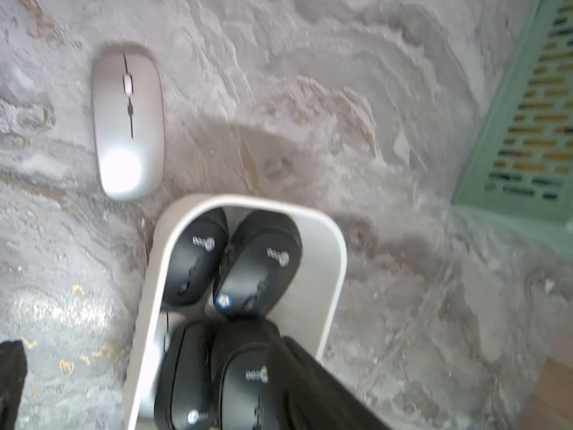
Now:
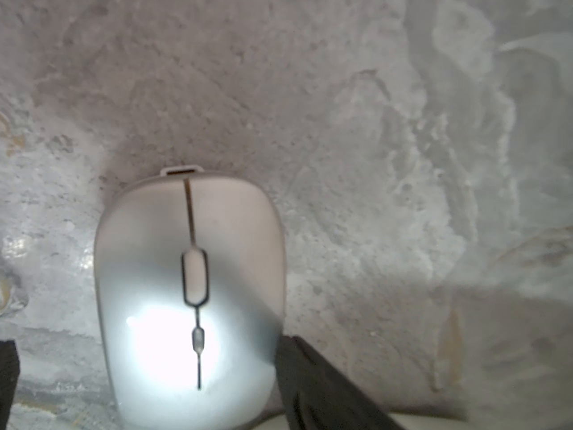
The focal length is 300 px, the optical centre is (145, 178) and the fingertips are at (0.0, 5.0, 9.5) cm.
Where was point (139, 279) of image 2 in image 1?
[107, 83]
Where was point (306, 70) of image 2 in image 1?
[162, 25]
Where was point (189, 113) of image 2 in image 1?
[125, 37]
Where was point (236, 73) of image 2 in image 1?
[139, 24]
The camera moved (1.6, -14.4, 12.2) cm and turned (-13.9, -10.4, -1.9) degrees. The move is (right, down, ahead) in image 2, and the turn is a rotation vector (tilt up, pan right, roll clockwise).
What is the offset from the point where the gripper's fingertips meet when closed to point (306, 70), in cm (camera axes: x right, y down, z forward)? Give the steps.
In image 1: (162, 25)
Lens distortion: small, but non-square pixels can throw off triangulation
Depth ≈ 8.2 cm
Right of the camera = (x - centre x) * depth / focal length = (306 - 145) * 8.2 / 300 = 4.4 cm
Down from the camera = (y - centre y) * depth / focal length = (70 - 178) * 8.2 / 300 = -3.0 cm
Offset = (right, down, depth) - fingertips = (4.4, -3.0, 8.2) - (0.0, 5.0, 9.5) = (4.4, -8.0, -1.3) cm
Between the fingers? no
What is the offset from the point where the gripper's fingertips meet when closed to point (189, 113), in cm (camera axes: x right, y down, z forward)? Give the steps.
In image 1: (125, 37)
Lens distortion: small, but non-square pixels can throw off triangulation
Depth ≈ 8.6 cm
Right of the camera = (x - centre x) * depth / focal length = (189 - 145) * 8.6 / 300 = 1.3 cm
Down from the camera = (y - centre y) * depth / focal length = (113 - 178) * 8.6 / 300 = -1.9 cm
Offset = (right, down, depth) - fingertips = (1.3, -1.9, 8.6) - (0.0, 5.0, 9.5) = (1.3, -6.9, -0.9) cm
Between the fingers? no
